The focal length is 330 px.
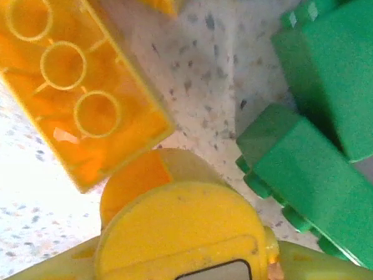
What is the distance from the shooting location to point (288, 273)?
7.1 cm

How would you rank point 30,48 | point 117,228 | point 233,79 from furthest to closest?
point 233,79 > point 30,48 > point 117,228

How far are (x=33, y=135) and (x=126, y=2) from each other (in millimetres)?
56

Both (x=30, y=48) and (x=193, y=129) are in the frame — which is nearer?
(x=30, y=48)

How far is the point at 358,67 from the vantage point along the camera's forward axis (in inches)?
3.13

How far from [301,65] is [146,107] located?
0.146 feet

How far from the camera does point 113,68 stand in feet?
0.299

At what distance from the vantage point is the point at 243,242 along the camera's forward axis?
0.071 m

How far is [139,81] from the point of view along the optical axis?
0.286 feet

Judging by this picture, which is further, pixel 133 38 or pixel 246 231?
pixel 133 38

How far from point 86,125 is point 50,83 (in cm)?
1.4

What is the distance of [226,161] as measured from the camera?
11.8 centimetres

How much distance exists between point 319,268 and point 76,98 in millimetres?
76

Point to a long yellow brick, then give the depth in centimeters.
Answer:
[61,59], 9.0 centimeters

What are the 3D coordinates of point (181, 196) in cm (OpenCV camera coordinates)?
(-0.1, 1.2, 6.8)

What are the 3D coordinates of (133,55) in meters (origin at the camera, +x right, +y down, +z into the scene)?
(-0.017, -0.027, 0.103)

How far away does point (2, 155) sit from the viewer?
0.117 m

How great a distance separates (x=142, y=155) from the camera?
100 millimetres
